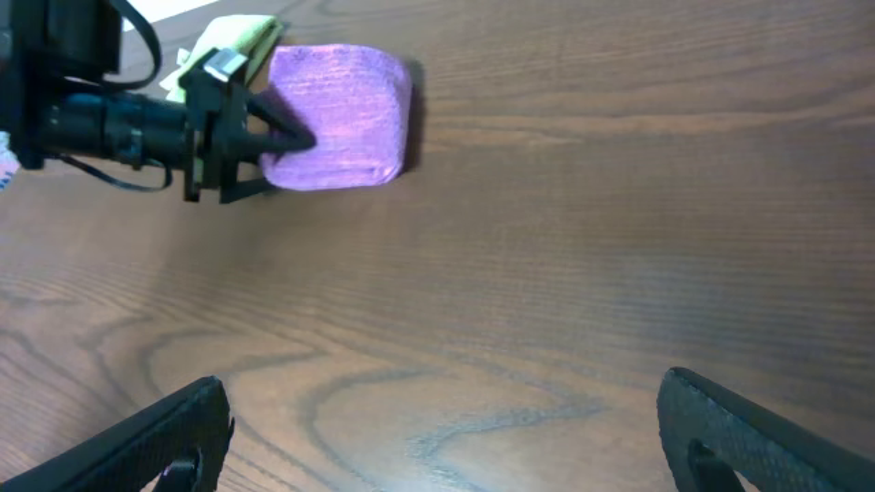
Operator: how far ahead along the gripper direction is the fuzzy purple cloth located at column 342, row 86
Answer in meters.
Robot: Approx. 0.321 meters
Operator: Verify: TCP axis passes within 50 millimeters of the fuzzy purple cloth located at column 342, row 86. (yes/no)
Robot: No
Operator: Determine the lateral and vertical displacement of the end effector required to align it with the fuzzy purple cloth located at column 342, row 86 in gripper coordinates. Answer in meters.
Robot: 0.079 meters left, 0.037 meters up
